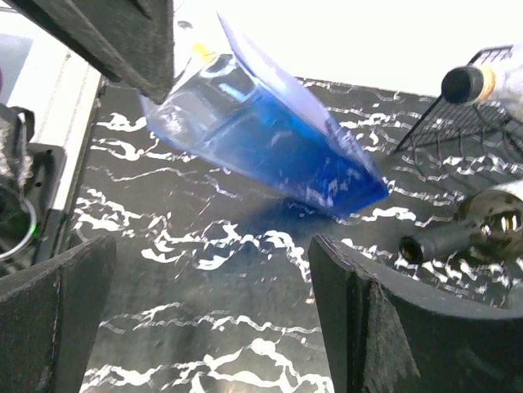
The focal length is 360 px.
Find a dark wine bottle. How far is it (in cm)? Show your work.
Location: (507, 223)
Opposite edges: (483, 191), (501, 260)
Apparent size = √((501 − 483)² + (260 − 191)²) = 71 px
Actual size ≈ 6.9 cm
Depth = focal length × actual size ÷ apparent size = 360 × 6.9 ÷ 71 = 35.0 cm
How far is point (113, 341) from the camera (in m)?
0.295
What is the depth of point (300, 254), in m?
0.361
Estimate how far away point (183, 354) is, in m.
0.299
